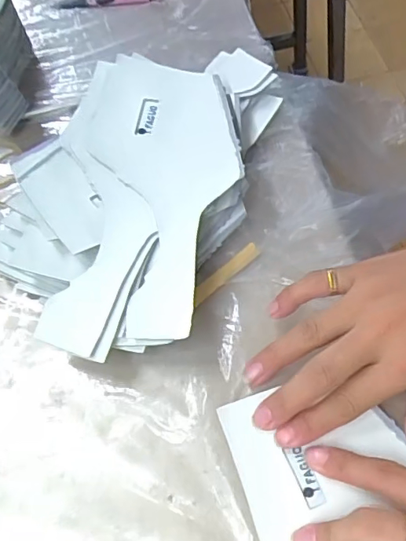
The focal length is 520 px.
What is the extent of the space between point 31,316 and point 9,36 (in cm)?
24.3

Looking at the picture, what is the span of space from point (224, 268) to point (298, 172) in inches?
3.88

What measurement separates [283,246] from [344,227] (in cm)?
4.5

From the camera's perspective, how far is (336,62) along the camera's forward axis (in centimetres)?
109.5

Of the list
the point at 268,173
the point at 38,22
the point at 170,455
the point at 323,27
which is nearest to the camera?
the point at 170,455

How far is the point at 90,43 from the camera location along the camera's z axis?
1.566ft

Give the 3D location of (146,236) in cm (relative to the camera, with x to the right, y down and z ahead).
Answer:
(-3.5, -2.1, 32.8)

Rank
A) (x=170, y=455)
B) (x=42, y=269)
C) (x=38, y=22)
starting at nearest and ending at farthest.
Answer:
(x=170, y=455), (x=42, y=269), (x=38, y=22)

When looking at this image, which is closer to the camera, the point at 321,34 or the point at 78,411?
the point at 78,411

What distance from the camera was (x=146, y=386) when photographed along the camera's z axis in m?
0.317

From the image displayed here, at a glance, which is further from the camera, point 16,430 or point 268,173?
point 268,173

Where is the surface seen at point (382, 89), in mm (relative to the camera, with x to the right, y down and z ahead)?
(500, -501, 1453)

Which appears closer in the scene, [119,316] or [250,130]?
[119,316]

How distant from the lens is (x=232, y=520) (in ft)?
0.902

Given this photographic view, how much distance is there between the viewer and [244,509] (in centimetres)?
27.7

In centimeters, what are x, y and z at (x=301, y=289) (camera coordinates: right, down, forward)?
(5.9, 1.1, 30.7)

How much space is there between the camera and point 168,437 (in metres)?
0.299

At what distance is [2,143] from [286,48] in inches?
46.13

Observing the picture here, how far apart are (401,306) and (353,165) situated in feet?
0.787

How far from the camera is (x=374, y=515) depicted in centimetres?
23.5

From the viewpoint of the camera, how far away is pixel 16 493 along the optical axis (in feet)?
0.962

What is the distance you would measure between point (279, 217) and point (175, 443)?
16.9 centimetres

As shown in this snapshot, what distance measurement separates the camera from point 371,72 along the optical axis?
1.446 meters
